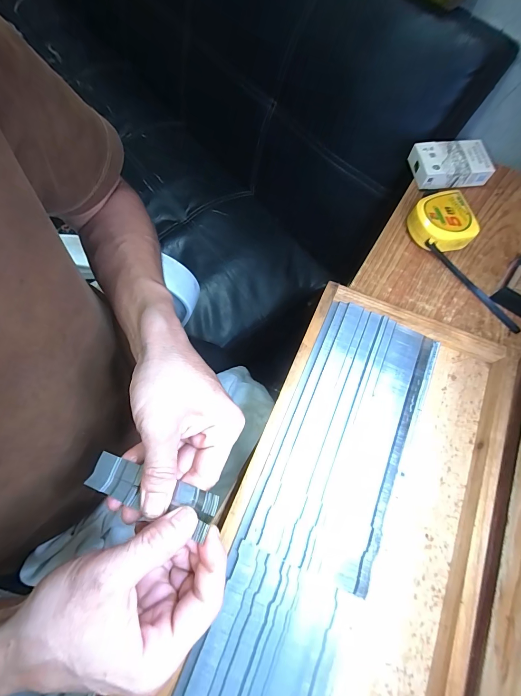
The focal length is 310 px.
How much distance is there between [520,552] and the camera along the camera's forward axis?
226 mm

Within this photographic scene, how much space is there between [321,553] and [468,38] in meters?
0.692

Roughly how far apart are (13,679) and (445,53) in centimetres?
83.8

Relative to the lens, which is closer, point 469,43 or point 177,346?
point 177,346

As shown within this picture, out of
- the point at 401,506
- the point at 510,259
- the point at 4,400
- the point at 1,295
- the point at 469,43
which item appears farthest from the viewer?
the point at 469,43

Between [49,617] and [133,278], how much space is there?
23.4 cm

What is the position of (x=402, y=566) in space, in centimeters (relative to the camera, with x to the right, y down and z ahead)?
(11.8, 18.2, 26.0)

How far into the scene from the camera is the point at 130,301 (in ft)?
0.893

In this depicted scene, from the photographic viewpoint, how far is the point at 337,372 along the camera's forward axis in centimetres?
31.0

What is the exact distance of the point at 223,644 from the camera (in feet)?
0.783

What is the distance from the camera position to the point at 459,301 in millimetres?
353

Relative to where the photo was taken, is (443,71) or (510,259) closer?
(510,259)

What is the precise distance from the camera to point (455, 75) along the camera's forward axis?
0.483 metres

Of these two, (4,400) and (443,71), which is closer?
(4,400)

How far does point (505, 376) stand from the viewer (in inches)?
11.77

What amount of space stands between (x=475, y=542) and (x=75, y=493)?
36.1cm

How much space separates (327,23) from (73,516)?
96.5 cm

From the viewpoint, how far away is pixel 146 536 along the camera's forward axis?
19.1 centimetres

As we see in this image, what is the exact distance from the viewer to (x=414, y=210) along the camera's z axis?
36.3 cm

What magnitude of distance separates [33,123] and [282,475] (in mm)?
319

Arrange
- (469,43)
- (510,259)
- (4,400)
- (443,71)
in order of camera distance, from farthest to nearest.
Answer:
1. (443,71)
2. (469,43)
3. (510,259)
4. (4,400)

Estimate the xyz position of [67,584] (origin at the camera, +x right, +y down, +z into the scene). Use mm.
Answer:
(-107, 131, 173)

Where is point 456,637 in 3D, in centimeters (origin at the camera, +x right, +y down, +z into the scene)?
(14.1, 20.9, 22.6)
